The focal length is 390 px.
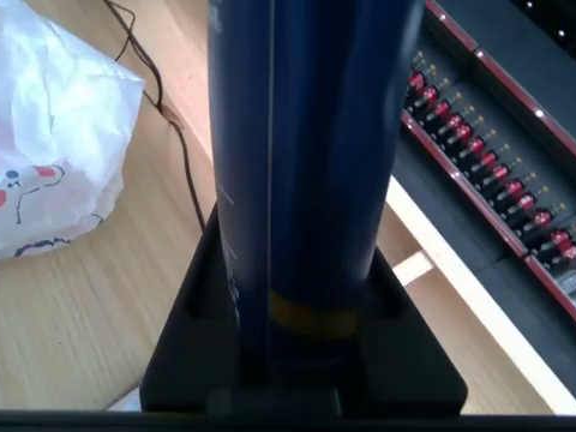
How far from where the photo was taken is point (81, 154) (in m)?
0.249

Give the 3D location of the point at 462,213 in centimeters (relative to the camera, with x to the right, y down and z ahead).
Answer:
(80.7, -1.4, 190.5)

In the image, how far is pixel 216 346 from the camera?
0.233 feet

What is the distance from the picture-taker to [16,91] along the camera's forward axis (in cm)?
26.8

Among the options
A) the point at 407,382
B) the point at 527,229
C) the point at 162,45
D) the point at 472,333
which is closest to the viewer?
the point at 407,382

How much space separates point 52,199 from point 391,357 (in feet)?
0.634

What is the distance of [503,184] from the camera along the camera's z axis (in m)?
1.836

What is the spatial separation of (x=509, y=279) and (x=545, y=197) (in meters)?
0.384

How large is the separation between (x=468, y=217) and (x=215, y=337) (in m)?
2.008

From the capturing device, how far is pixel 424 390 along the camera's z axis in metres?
0.068

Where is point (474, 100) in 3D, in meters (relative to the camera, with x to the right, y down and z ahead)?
(0.873, -0.547, 1.929)

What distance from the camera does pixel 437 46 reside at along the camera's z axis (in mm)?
2049

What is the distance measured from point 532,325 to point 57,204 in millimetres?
2022

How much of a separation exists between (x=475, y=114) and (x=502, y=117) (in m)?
0.115

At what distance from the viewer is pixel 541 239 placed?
69.75 inches

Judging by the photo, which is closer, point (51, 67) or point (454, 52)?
point (51, 67)

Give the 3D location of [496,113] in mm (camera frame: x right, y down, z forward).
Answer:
(959, -477, 1907)

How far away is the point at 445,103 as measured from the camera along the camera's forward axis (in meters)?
1.925

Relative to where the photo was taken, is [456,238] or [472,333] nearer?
[472,333]

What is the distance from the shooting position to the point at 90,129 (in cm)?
26.0

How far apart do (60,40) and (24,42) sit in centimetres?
2.9

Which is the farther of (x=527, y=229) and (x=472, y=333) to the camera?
(x=527, y=229)

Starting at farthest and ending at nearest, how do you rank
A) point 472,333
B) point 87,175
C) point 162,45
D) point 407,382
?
point 162,45
point 472,333
point 87,175
point 407,382
